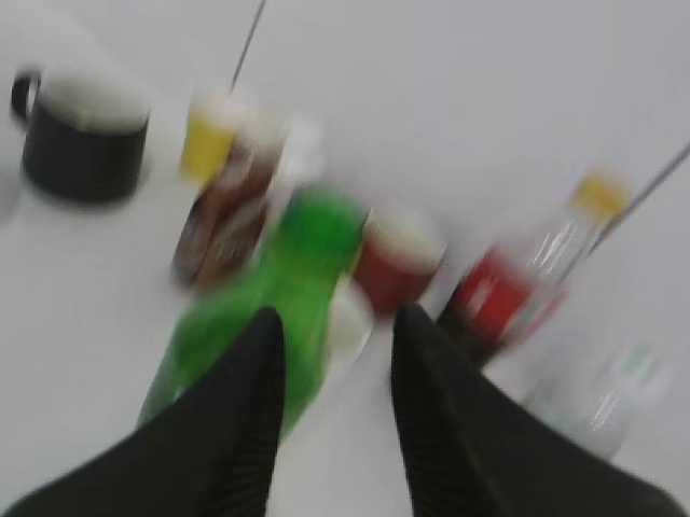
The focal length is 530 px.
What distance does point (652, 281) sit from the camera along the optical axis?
43.5 cm

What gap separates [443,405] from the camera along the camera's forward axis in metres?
0.080

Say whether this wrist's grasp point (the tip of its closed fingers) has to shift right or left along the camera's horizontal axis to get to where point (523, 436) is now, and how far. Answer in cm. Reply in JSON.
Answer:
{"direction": "right", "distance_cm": 2.5}

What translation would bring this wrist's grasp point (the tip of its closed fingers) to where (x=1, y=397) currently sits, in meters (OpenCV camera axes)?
(-0.164, 0.051, 0.133)

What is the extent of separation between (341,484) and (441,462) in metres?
0.236

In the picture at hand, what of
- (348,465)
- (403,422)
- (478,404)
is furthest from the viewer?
(348,465)

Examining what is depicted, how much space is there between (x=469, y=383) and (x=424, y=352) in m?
0.012

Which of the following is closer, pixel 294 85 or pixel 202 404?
pixel 202 404

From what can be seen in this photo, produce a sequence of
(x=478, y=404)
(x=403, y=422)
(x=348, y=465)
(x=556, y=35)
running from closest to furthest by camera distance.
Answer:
(x=478, y=404) < (x=403, y=422) < (x=348, y=465) < (x=556, y=35)

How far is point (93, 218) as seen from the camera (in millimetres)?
357

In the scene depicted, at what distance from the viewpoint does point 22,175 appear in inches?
14.18

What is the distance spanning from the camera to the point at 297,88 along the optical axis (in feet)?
1.823

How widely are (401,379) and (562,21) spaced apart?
0.404 m

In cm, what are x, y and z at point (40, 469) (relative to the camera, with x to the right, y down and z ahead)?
(-13.8, 10.3, 23.9)

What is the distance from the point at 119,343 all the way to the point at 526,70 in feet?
1.217

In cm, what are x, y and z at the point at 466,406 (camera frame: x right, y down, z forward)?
(1.8, 2.5, 7.9)

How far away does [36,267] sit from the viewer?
0.313 m

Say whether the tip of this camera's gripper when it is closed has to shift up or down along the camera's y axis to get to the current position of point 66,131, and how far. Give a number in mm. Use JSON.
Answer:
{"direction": "up", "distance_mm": 95}

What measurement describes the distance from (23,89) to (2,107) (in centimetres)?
2.3

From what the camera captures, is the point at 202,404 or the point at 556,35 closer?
the point at 202,404

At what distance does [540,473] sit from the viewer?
0.205ft

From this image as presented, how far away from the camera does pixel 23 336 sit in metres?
0.281

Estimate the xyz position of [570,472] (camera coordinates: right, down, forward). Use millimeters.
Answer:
(26, 27, 63)

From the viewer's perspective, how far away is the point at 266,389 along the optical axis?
3.77 inches

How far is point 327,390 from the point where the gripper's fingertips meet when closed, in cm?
22.2

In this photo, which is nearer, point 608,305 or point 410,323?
point 410,323

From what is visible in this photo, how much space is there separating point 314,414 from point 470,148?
283 millimetres
